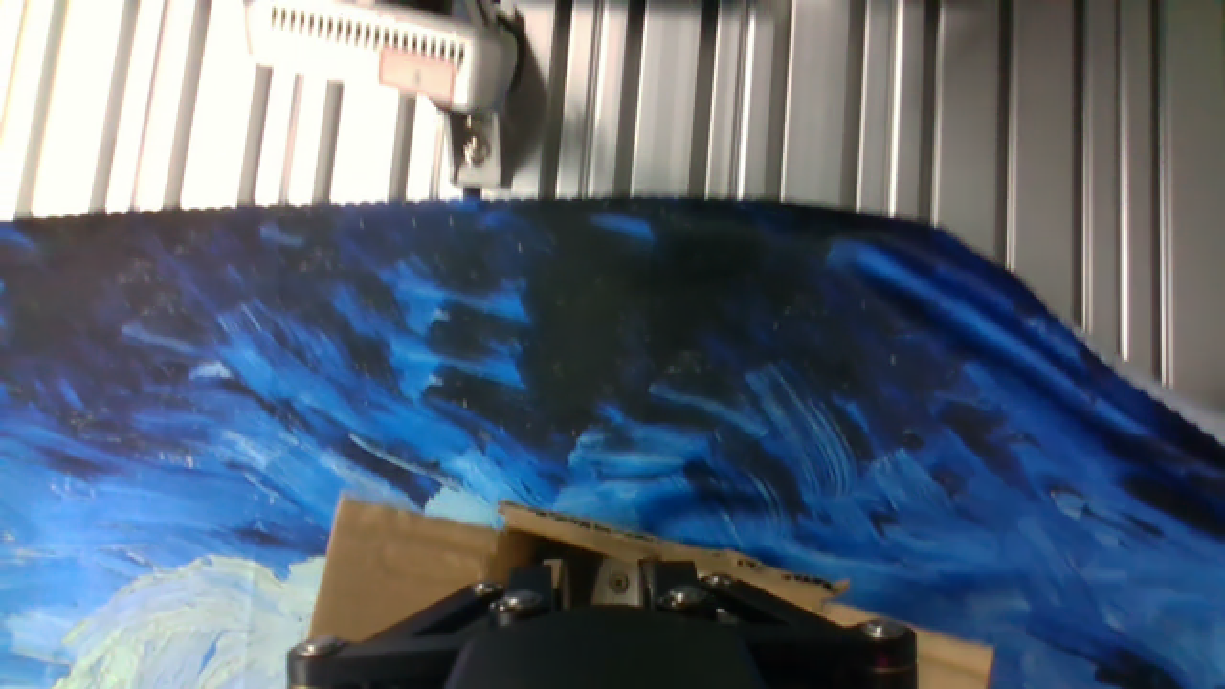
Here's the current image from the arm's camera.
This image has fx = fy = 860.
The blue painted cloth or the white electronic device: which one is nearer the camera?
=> The white electronic device
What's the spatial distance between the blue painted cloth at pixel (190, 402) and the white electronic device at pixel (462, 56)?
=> 26.9 cm
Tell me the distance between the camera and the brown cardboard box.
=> 27.8 cm
